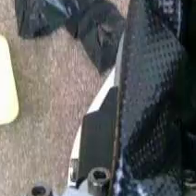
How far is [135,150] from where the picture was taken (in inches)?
3.44

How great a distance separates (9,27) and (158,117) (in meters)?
0.276

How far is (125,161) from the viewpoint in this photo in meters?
0.087

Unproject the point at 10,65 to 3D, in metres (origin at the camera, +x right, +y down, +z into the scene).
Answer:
(-0.087, -0.024, 0.301)

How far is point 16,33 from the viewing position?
13.08 inches

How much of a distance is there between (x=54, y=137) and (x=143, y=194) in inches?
9.84

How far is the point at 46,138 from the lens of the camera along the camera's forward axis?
0.325 metres

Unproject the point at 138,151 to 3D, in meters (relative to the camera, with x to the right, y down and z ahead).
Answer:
(0.012, 0.012, 0.087)

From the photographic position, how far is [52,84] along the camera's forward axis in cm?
33.6

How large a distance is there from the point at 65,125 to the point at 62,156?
0.026m

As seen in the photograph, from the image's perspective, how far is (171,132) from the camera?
8.9 centimetres

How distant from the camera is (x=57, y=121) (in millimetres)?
331

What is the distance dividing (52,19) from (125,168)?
0.277m

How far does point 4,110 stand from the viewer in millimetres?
293

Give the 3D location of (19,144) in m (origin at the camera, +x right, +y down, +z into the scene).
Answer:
(-0.082, 0.037, 0.315)

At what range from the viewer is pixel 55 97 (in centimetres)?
33.5
